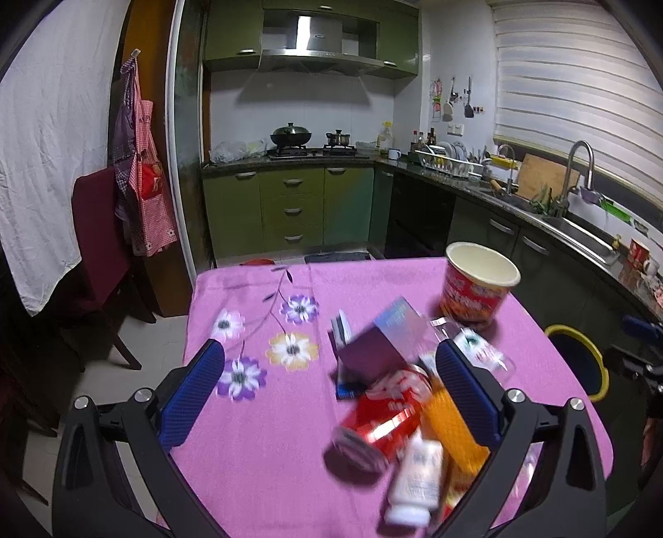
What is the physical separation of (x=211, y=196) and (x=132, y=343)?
109.6 centimetres

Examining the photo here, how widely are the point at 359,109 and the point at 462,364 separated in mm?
2482

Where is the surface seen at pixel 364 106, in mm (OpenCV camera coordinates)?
(336, -1552, 2017)

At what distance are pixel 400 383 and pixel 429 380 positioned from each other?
0.120 feet

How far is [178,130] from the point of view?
1012mm

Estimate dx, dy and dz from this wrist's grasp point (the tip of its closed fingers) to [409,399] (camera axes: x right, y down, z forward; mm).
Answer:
(76, 86, 80)

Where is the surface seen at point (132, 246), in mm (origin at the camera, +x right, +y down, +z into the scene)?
(-1055, -135, 1068)

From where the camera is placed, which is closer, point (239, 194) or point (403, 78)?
point (239, 194)

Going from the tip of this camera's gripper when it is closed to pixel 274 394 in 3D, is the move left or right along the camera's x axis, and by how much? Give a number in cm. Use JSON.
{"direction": "left", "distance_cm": 6.6}

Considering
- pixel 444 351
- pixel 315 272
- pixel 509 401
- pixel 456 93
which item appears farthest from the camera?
pixel 456 93

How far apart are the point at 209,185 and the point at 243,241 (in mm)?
498

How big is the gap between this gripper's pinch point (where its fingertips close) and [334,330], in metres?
0.23

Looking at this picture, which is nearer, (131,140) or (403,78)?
(131,140)

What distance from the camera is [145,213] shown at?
2.960 feet

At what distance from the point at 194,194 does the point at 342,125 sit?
1.45 meters

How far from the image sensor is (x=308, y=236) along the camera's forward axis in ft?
6.41

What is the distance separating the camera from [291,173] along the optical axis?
1.67 metres

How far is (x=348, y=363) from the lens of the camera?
28.9 cm

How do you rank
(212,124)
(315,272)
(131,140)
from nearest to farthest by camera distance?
(315,272)
(131,140)
(212,124)

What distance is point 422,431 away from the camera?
206 millimetres

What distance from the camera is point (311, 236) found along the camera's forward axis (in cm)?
196.0

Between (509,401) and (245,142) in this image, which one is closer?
(509,401)

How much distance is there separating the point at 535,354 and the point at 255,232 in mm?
1794

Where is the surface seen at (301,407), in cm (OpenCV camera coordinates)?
(-3.2, 15.7, 26.4)

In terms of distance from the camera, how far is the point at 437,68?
4.850 ft

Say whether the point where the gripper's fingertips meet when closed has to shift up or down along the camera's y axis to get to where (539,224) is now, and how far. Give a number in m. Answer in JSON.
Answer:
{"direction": "up", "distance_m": 0.210}

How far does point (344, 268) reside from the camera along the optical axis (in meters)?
0.49
